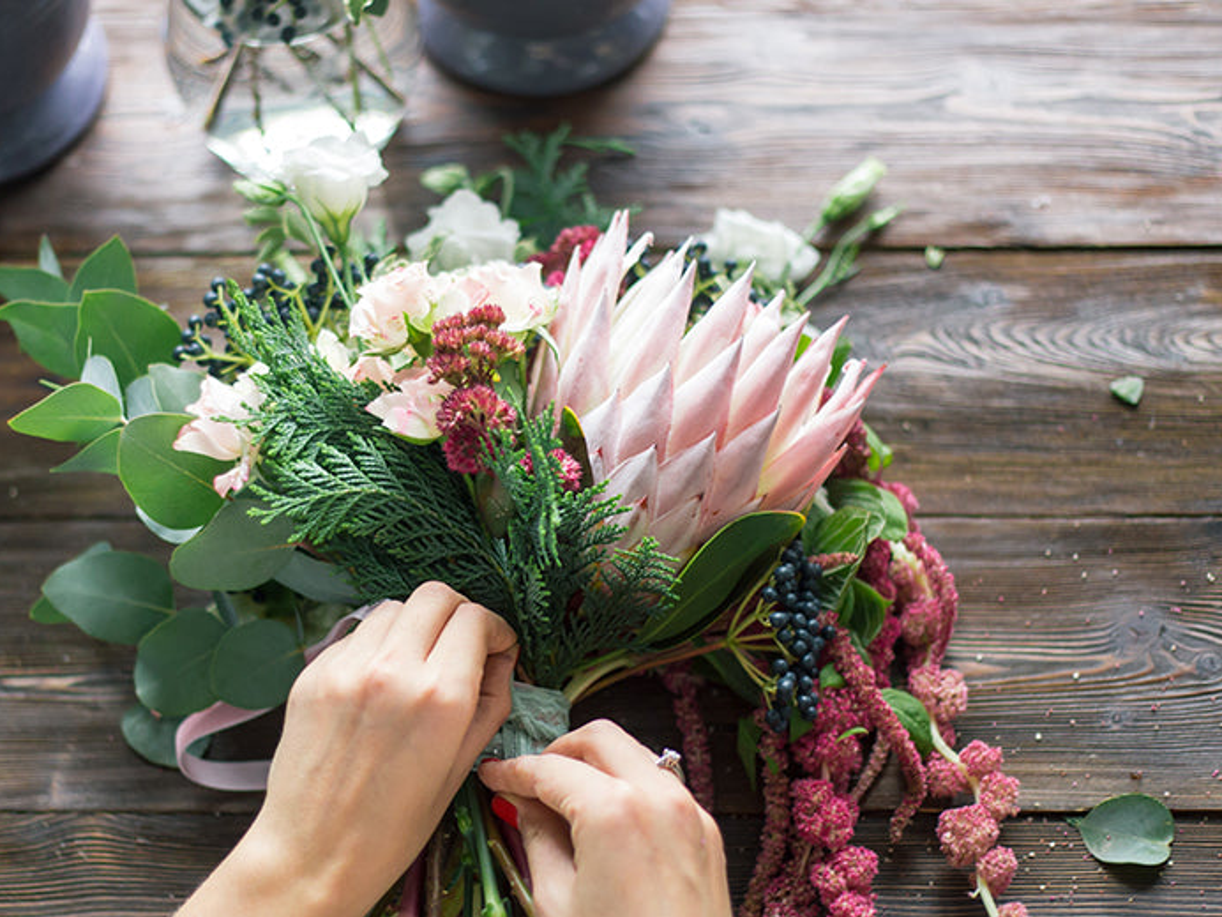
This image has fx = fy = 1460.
Taking depth into account, the pink king protea seen at [691, 394] and the green fern-like foliage seen at [438, 513] are 4 inches apart.
The green fern-like foliage has a depth from the camera of 20 inches.
Along the camera's viewing axis, the dark blue berry cluster seen at [795, 636] is 21 inches out.
The Euclidean distance from point [377, 808] to the dark blue berry cluster seen at [795, 636] measures 7 inches.
Going straight from point [75, 716] to point [421, 734] covers 10 inches.
Relative to the camera, point [75, 716] sits at a depth of 26 inches.
